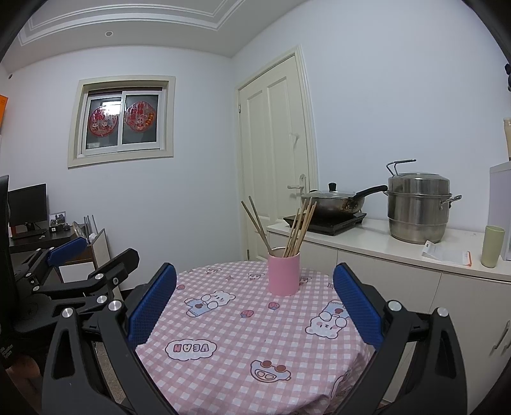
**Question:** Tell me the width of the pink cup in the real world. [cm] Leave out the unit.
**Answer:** 7.9

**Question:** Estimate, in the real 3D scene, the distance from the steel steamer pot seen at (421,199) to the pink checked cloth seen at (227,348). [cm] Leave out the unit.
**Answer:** 68.4

